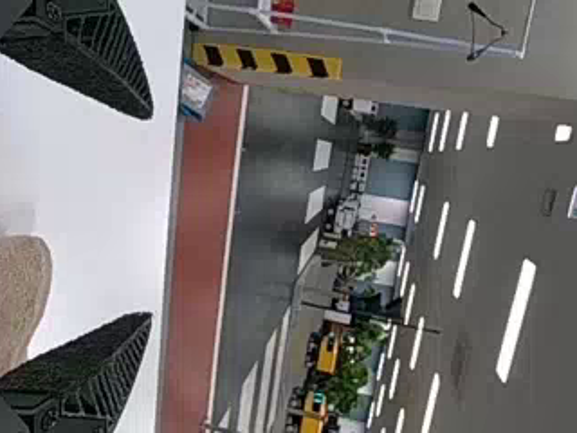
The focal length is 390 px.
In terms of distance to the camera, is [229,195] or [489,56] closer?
[489,56]

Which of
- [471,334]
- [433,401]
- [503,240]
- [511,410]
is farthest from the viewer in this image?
[433,401]

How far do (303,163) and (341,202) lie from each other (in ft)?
18.638

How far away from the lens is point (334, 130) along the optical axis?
27.306 feet

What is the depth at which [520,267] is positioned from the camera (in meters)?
3.928

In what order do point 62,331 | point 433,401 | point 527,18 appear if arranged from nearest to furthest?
point 62,331 → point 527,18 → point 433,401

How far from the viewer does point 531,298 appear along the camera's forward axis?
3.555 metres

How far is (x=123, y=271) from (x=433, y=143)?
448.91 inches

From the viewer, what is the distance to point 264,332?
16.832 feet

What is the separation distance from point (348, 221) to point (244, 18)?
7.907 m

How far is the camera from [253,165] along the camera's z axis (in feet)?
11.780

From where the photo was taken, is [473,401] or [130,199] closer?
[130,199]

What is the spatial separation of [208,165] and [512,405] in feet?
11.404

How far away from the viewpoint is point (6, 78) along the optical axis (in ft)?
0.918

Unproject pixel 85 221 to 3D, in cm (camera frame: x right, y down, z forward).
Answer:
(-19.4, 0.4, 38.1)

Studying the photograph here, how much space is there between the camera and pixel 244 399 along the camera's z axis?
466.8 centimetres

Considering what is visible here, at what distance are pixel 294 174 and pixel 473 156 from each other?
352.8cm

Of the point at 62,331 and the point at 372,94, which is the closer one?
the point at 62,331

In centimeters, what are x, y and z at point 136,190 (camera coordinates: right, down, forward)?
(-17.1, -3.0, 44.8)

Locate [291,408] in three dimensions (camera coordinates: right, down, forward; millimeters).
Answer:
(61, 3884, 7885)

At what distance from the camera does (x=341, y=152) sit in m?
10.048

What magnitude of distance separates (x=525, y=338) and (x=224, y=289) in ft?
9.223

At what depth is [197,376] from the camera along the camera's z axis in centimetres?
328.1
